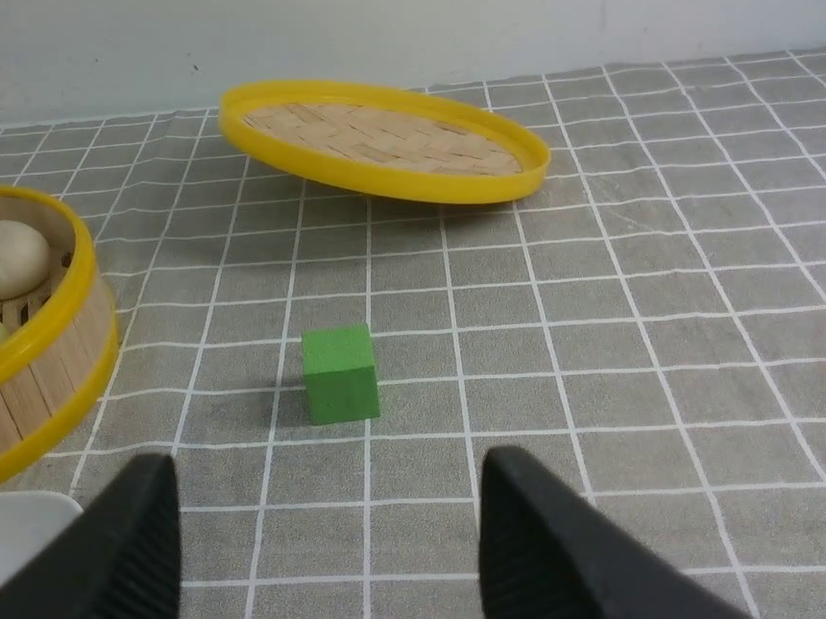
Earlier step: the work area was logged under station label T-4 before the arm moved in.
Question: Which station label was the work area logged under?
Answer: The work area was logged under station label T-4.

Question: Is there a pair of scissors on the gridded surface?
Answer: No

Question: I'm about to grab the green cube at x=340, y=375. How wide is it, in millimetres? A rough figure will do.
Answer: 34

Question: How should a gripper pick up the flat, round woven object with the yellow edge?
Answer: Grip its rim and keep it level

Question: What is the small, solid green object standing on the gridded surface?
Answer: A cube-shaped block

